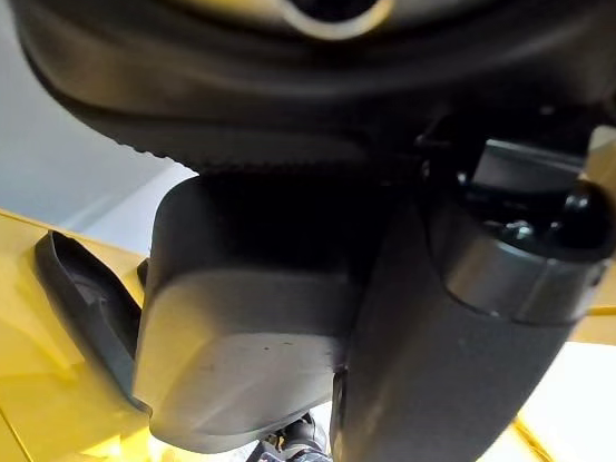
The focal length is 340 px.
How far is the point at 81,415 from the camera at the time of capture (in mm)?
340

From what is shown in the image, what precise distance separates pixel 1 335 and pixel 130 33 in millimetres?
405

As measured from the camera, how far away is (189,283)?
0.266ft

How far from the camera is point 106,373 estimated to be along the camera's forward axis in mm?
405

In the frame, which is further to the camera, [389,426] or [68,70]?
[389,426]

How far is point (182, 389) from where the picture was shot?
0.428 feet

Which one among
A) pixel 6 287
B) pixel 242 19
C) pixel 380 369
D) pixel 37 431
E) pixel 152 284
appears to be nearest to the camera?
pixel 242 19

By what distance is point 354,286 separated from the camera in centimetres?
7.4

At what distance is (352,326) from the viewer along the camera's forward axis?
0.085m

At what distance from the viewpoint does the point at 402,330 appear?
0.205 feet

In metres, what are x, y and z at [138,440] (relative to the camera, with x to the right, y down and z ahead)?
(-0.189, 0.234, 0.378)

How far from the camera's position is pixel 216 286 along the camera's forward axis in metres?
0.080

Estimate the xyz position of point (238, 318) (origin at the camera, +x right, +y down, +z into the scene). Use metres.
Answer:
(-0.017, 0.022, 0.086)

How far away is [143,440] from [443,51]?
0.473 metres

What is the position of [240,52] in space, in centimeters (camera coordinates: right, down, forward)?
(-0.9, -2.4, 4.8)

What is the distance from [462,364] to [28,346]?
42.7cm

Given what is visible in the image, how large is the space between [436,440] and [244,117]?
80 millimetres

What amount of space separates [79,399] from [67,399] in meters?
0.014

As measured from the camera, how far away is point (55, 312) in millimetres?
408

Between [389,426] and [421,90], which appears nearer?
[421,90]

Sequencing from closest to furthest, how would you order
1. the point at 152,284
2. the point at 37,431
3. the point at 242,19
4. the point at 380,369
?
the point at 242,19 → the point at 380,369 → the point at 152,284 → the point at 37,431

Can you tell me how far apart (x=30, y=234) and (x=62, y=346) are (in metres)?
0.188

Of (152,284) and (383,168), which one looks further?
(152,284)
